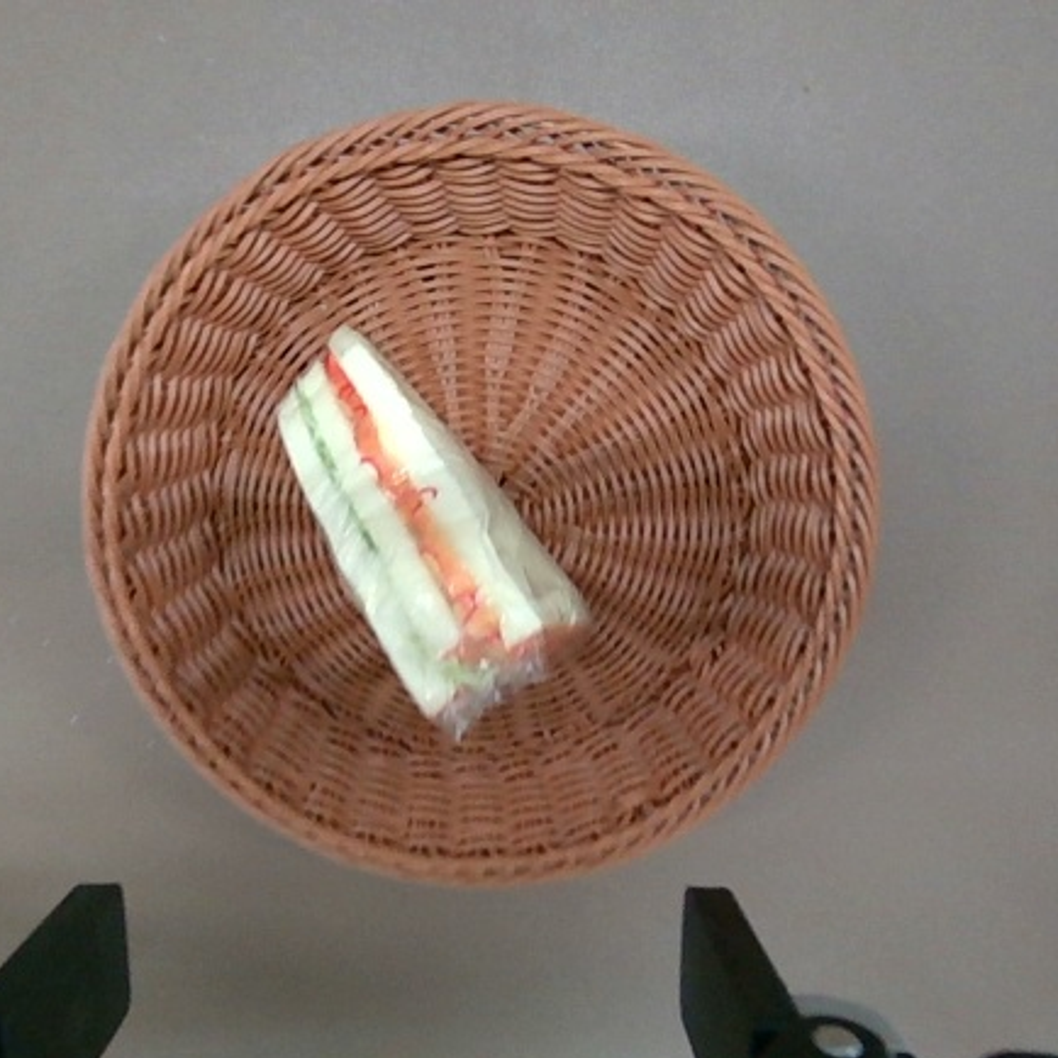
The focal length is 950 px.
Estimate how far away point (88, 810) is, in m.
0.45
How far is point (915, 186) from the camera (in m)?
0.36
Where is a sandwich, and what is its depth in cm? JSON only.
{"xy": [422, 535], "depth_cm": 30.2}
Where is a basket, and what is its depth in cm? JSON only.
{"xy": [720, 391], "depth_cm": 37.3}
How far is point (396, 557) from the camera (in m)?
0.30
